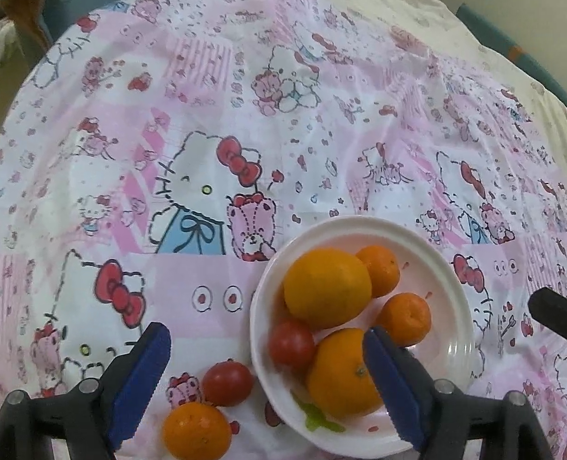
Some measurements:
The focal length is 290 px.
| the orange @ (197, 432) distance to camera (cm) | 12.8 |
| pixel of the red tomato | (290, 343) |
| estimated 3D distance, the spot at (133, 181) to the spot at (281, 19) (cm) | 37.7 |
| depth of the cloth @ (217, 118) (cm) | 28.4 |
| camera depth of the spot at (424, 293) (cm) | 24.1 |
